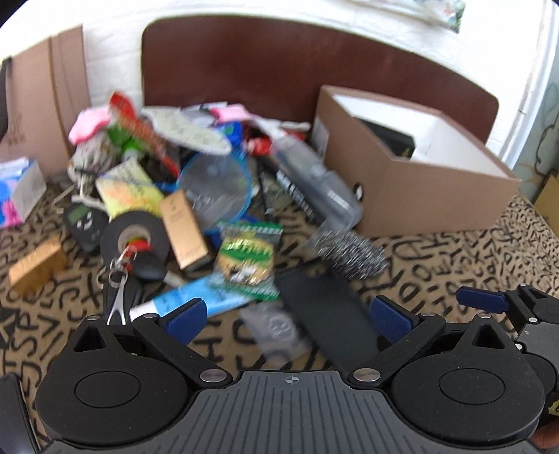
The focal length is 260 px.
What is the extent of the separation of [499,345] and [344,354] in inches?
6.37

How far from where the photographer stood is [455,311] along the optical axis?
255 millimetres

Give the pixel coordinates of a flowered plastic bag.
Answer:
[436,8]

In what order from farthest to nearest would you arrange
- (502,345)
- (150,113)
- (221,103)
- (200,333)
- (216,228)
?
(221,103) > (150,113) > (216,228) > (200,333) > (502,345)

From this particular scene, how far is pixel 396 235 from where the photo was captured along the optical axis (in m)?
0.338

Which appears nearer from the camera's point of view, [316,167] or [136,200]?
[136,200]

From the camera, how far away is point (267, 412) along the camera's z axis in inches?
1.88

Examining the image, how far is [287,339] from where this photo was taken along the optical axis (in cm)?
21.3

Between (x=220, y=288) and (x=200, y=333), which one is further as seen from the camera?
(x=220, y=288)

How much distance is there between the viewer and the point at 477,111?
0.503 meters

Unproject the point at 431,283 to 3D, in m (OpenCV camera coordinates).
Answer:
(0.174, 0.056, 0.284)

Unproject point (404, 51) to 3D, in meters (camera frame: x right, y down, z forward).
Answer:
(0.233, -0.378, 0.389)

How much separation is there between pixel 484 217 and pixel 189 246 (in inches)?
17.59

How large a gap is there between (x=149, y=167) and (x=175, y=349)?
1.024 feet

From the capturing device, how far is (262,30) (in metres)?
0.338

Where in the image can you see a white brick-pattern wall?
(115,21)

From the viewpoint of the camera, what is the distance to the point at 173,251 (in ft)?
0.849

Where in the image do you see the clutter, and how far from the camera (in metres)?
(196, 195), 0.282 metres

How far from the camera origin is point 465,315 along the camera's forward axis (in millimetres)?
252

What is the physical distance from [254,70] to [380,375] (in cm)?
47.6
